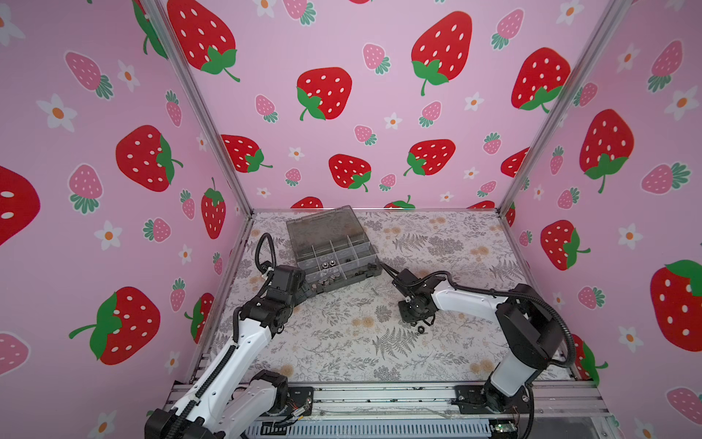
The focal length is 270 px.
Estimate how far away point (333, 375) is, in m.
0.80
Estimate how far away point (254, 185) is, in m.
1.15
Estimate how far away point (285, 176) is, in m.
1.13
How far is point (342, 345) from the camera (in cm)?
85.8
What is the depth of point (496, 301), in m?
0.51
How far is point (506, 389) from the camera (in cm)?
62.3
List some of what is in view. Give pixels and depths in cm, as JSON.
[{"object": "silver wing nut", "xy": [324, 282], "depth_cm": 98.2}, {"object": "aluminium base rail frame", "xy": [334, 411], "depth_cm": 74.4}, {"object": "clear plastic organizer box", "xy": [334, 250], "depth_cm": 102.2}]
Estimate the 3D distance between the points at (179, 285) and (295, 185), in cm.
57.9
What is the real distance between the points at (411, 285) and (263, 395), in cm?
44.4
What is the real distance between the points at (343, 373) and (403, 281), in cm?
33.9
